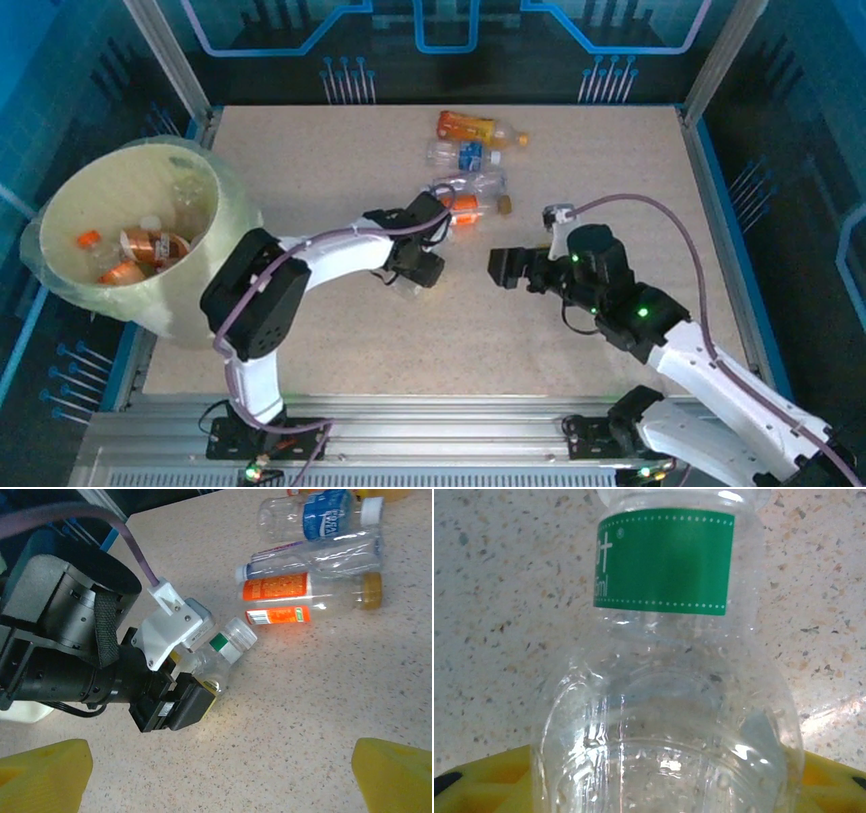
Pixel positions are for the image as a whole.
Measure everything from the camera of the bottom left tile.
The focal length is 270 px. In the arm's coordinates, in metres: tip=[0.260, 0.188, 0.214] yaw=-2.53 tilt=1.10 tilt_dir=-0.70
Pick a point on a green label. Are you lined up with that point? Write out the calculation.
Green label: pixel (219, 642)
Going straight down, the gripper lands at: (317, 795)
Gap right in the picture ≈ -0.074 m
Gap up in the picture ≈ 0.164 m
Picture right, in the arm's axes = (cos(yaw), sin(yaw)) = (cos(-2.53), sin(-2.53)) = (-0.819, -0.574)
Picture up, in the arm's axes = (-sin(yaw), cos(yaw)) = (0.574, -0.819)
Move = gap right × picture right + gap up × picture up = -0.074 × (-0.819, -0.574) + 0.164 × (0.574, -0.819) = (0.155, -0.092) m
Target = tip + move = (0.260, 0.188) + (0.155, -0.092) = (0.415, 0.096) m
Distance to move = √(0.155² + (-0.092)²) = 0.180 m
Lined up (within 0.02 m)? 0.180 ≥ 0.02, so no
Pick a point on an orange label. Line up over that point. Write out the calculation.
Orange label: pixel (287, 587)
Going straight down, the gripper lands at: (317, 795)
Gap right in the picture ≈ 0.018 m, ignoring height (the point only appears left of the landing spot because of the viewpoint)
Gap up in the picture ≈ 0.203 m
Picture right, in the arm's axes = (cos(yaw), sin(yaw)) = (cos(-2.53), sin(-2.53)) = (-0.819, -0.574)
Picture up, in the arm's axes = (-sin(yaw), cos(yaw)) = (0.574, -0.819)
Move = gap right × picture right + gap up × picture up = 0.018 × (-0.819, -0.574) + 0.203 × (0.574, -0.819) = (0.102, -0.177) m
Target = tip + move = (0.260, 0.188) + (0.102, -0.177) = (0.362, 0.011) m
Distance to move = √(0.102² + (-0.177)²) = 0.204 m
Lined up to begin with (within 0.02 m)? 0.204 ≥ 0.02, so no
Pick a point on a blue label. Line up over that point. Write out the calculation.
Blue label: pixel (317, 516)
Going straight down, the gripper lands at: (317, 795)
Gap right in the picture ≈ 0.074 m
Gap up in the picture ≈ 0.312 m
Picture right, in the arm's axes = (cos(yaw), sin(yaw)) = (cos(-2.53), sin(-2.53)) = (-0.819, -0.574)
Picture up, in the arm's axes = (-sin(yaw), cos(yaw)) = (0.574, -0.819)
Move = gap right × picture right + gap up × picture up = 0.074 × (-0.819, -0.574) + 0.312 × (0.574, -0.819) = (0.118, -0.298) m
Target = tip + move = (0.260, 0.188) + (0.118, -0.298) = (0.378, -0.110) m
Distance to move = √(0.118² + (-0.298)²) = 0.321 m
Lined up to begin with (within 0.02 m)? 0.321 ≥ 0.02, so no
